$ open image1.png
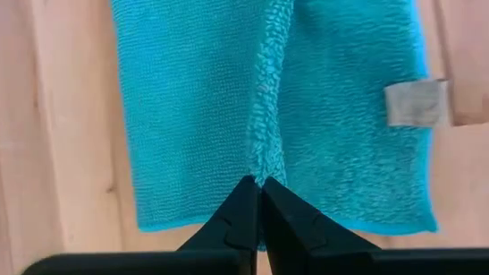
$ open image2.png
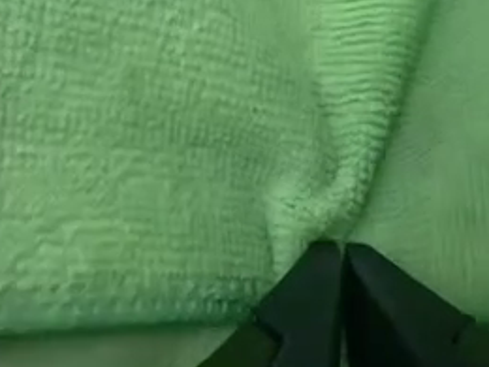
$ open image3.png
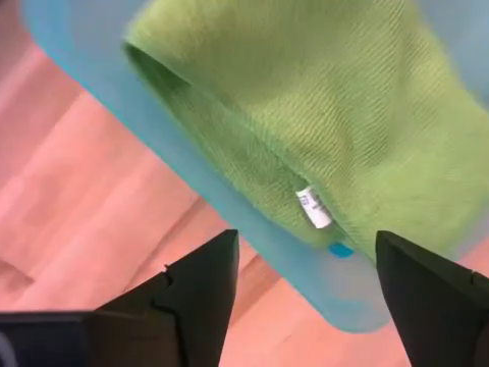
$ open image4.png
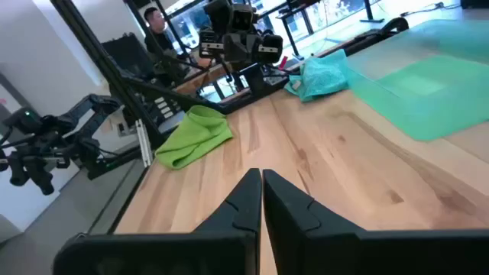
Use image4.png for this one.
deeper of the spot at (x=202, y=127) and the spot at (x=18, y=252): the spot at (x=18, y=252)
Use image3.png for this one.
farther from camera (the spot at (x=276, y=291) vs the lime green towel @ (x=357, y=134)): the spot at (x=276, y=291)
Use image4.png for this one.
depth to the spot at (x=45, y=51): 3401 millimeters
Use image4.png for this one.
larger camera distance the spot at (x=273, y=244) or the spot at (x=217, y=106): the spot at (x=217, y=106)
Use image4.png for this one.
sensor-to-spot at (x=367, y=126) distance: 394 millimeters
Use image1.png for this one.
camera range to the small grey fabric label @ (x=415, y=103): 131 millimeters
